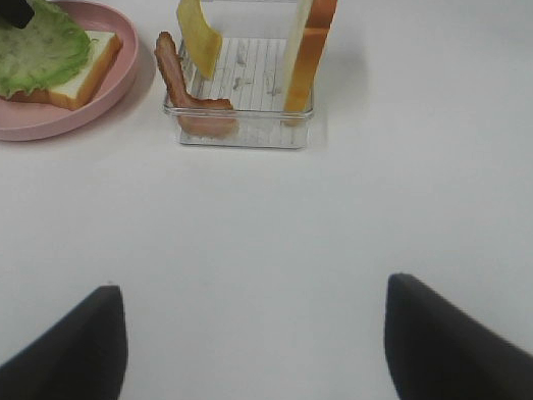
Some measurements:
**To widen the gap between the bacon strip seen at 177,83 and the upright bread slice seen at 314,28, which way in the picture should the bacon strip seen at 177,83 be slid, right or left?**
left

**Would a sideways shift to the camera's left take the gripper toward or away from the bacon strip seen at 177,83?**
toward

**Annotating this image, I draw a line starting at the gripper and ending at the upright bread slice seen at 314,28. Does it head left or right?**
right

